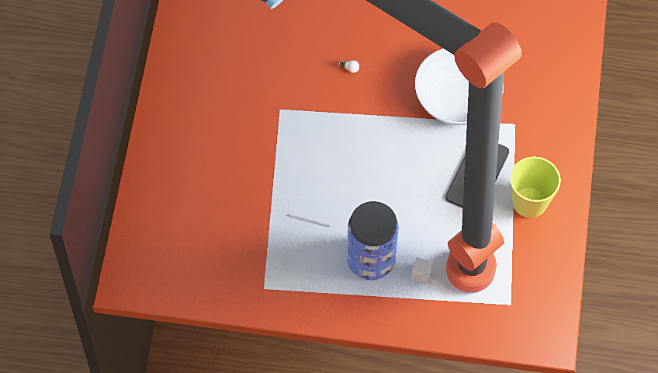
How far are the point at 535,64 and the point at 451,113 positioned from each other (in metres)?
0.193

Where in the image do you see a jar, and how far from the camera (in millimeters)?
(372, 240), 3113 millimeters

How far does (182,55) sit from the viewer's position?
3448 millimetres

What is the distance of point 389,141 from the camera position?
3.371 meters

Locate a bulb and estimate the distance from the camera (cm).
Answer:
(350, 66), 341.7 cm

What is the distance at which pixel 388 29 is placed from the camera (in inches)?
136.94

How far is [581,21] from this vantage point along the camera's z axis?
349.0 cm

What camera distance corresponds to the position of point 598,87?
11.241 ft

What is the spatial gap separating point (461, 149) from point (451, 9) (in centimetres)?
30.0

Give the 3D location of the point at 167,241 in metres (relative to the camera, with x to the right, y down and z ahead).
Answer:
(-0.288, 0.097, 3.277)

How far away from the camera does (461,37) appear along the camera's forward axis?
2649 millimetres

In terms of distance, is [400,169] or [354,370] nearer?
[400,169]

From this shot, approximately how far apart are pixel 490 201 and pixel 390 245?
9.12 inches

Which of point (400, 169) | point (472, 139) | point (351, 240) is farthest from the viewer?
point (400, 169)

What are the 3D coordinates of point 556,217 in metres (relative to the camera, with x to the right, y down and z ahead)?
(0.408, 0.055, 3.306)

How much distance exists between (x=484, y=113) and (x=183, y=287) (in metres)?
0.752

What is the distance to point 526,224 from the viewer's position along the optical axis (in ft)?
10.823

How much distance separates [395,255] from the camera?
3.215 metres

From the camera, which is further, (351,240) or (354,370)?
(354,370)
